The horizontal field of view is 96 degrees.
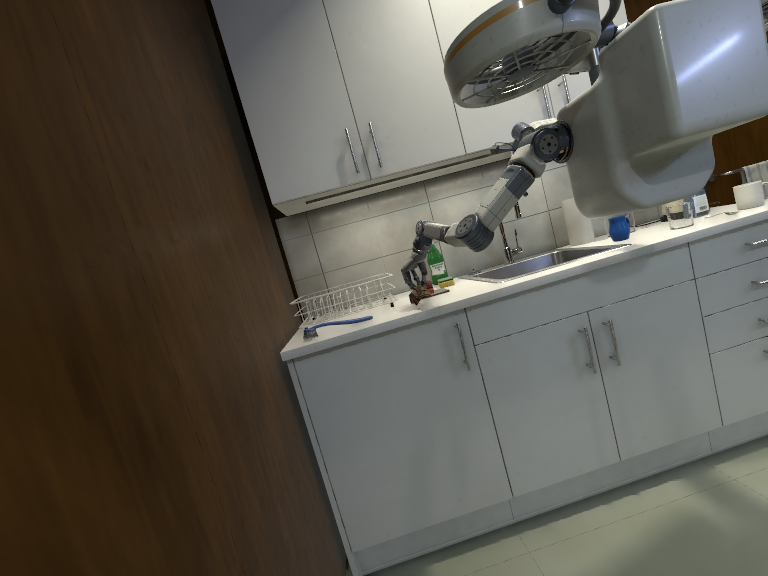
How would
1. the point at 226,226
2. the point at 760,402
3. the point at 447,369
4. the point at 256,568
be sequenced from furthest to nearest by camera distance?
the point at 760,402 > the point at 447,369 > the point at 226,226 > the point at 256,568

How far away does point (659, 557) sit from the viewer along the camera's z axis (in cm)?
106.2

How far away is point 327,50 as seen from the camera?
1316 mm

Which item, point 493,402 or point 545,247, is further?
point 545,247

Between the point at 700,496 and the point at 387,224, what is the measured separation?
1.602 metres

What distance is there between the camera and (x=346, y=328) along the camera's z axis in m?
1.191

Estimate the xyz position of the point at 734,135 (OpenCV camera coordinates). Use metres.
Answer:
(1.889, -0.822, 1.860)

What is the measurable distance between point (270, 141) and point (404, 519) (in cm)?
146.6

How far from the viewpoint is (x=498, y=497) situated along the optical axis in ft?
4.069

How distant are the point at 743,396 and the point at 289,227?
1.984m

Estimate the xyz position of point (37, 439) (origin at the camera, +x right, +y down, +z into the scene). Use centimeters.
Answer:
(-30.9, 13.5, 30.7)

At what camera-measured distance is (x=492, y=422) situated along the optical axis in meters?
1.218

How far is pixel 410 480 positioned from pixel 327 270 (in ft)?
3.209

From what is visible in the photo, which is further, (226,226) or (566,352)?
(566,352)

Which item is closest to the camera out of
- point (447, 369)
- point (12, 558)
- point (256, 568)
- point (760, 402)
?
point (12, 558)

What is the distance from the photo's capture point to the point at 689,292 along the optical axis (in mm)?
1257

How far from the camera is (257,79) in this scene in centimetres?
129.9

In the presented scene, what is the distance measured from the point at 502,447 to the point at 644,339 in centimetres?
64.8

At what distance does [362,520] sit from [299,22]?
1825 millimetres

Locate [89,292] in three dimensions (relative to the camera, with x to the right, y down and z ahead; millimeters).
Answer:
(-354, 5, 415)

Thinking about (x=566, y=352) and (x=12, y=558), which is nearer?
(x=12, y=558)

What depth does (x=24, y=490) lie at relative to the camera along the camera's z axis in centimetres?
28.6

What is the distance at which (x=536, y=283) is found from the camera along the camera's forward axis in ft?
3.793
